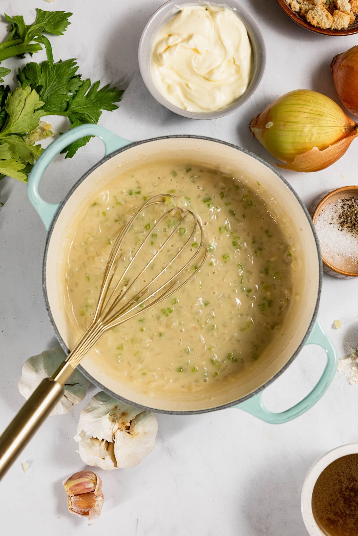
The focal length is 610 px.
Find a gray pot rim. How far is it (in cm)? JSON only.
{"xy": [53, 321], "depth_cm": 52.1}
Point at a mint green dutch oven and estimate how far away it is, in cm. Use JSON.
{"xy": [288, 212], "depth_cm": 55.8}
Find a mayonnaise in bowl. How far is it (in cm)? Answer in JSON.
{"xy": [202, 58], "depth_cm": 56.7}
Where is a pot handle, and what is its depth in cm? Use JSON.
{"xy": [53, 152], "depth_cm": 50.4}
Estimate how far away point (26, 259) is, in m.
0.60
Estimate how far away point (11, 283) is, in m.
0.60
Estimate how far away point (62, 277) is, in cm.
56.4
